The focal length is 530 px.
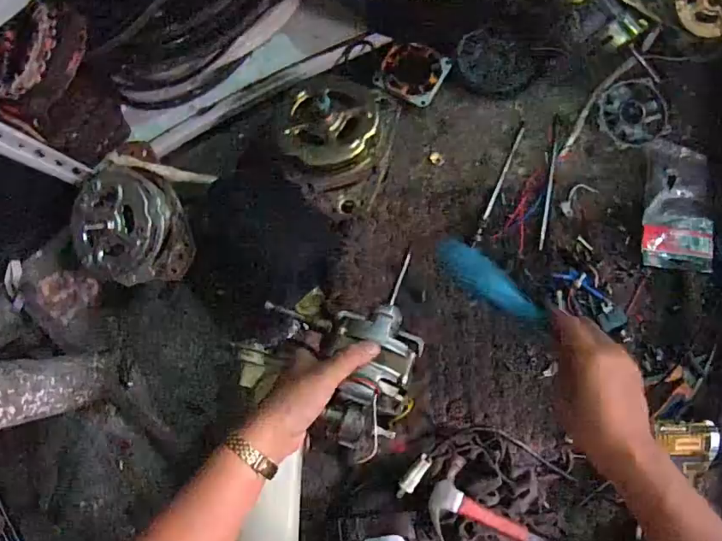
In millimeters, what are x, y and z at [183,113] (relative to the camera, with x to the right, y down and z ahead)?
(-208, -184, 571)

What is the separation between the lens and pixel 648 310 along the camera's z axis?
57.1 centimetres

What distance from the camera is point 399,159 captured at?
63.4cm

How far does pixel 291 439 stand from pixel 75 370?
259 millimetres

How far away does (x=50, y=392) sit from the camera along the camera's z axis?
0.438 metres

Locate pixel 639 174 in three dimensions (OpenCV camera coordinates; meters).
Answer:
(0.345, -0.131, 0.597)

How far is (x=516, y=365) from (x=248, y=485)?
34.2cm

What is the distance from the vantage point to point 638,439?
340 mm

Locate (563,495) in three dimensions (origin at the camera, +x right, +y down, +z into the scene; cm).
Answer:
(24.2, 27.2, 56.5)

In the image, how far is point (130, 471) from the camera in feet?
2.034

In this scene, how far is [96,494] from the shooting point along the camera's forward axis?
613mm

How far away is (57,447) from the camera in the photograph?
0.612 m

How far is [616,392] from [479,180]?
0.330 metres

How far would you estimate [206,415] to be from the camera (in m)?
0.624

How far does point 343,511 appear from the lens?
1.847 ft
